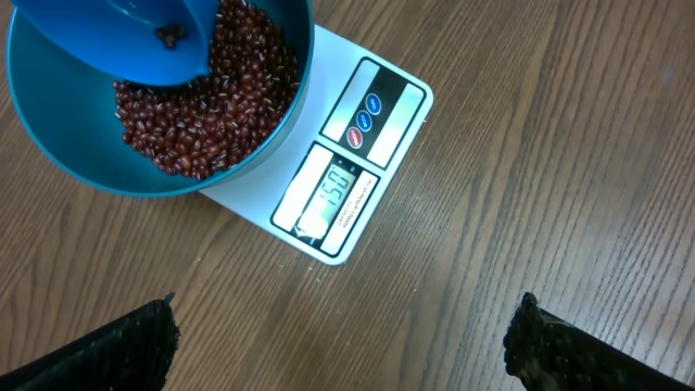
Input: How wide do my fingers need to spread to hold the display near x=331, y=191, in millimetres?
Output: 20 millimetres
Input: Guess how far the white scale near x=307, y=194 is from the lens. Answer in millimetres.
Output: 254 millimetres
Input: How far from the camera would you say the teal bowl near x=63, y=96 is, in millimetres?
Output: 207 millimetres
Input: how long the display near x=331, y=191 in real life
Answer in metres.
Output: 0.054 metres
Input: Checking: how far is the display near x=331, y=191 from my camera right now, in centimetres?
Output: 25.4 centimetres
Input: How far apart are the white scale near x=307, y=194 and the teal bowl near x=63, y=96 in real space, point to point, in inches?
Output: 6.3 inches
